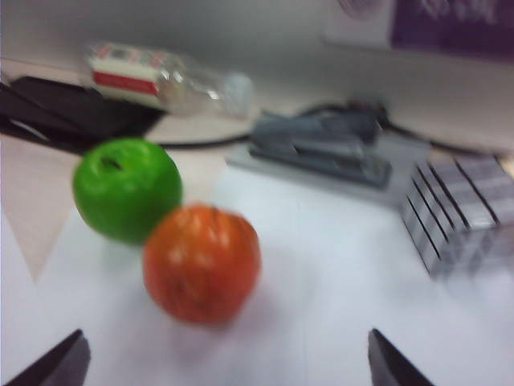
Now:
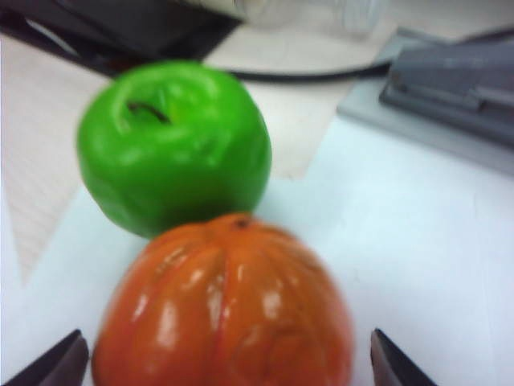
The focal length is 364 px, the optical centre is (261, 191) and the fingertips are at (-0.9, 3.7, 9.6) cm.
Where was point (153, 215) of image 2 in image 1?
[119, 220]
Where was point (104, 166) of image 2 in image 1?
[90, 195]
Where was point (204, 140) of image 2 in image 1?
[142, 176]
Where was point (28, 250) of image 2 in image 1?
[35, 262]
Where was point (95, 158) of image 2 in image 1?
[85, 191]
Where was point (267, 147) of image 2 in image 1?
[178, 179]
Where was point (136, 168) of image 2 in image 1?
[107, 194]
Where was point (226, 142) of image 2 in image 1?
[155, 177]
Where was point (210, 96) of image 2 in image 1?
[144, 154]
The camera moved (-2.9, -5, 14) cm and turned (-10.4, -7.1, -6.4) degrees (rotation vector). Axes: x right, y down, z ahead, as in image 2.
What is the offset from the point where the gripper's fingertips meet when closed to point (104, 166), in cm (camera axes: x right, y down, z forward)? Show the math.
In image 1: (90, 195)
Lens distortion: small
Corrected for the turn = (90, 195) rotated by (10.4, 7.1, 6.4) degrees = (144, 114)
Parallax in y = 114 - 166 = -52 px
Pixels from centre = 114 - 191 = -77 px
Depth = (focal length · move down - pixels from centre · move ahead) / parallax = (364 · (-5) - (-77) · 14) / (-52) = (-1820 - (-1078)) / (-52) = -742 / (-52) = 14.3 cm
Right of the camera = (x - centre x) · depth / focal length = (104 - 261) · 14.3 / 364 = -6.2 cm
Down from the camera = (y - centre y) · depth / focal length = (166 - 191) · 14.3 / 364 = -1.0 cm
Offset = (right, down, depth) - fingertips = (-6.2, -1.0, 14.3) - (-0.9, 3.7, 9.6) = (-5.3, -4.7, 4.7) cm
Would closing now pinch that exact spot? no
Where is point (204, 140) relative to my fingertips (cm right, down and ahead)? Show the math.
In image 1: (142, 176)
Lens distortion: small
Corrected for the turn = (142, 176) rotated by (10.4, 7.1, 6.4) degrees = (194, 99)
Parallax in y = 99 - 140 = -41 px
Pixels from centre = 99 - 191 = -92 px
Depth = (focal length · move down - pixels from centre · move ahead) / parallax = (364 · (-5) - (-92) · 14) / (-41) = (-1820 - (-1288)) / (-41) = -532 / (-41) = 13.0 cm
Right of the camera = (x - centre x) · depth / focal length = (204 - 261) · 13.0 / 364 = -2.0 cm
Down from the camera = (y - centre y) · depth / focal length = (140 - 191) · 13.0 / 364 = -1.8 cm
Offset = (right, down, depth) - fingertips = (-2.0, -1.8, 13.0) - (-0.9, 3.7, 9.6) = (-1.1, -5.5, 3.4) cm
Would closing now pinch that exact spot? no
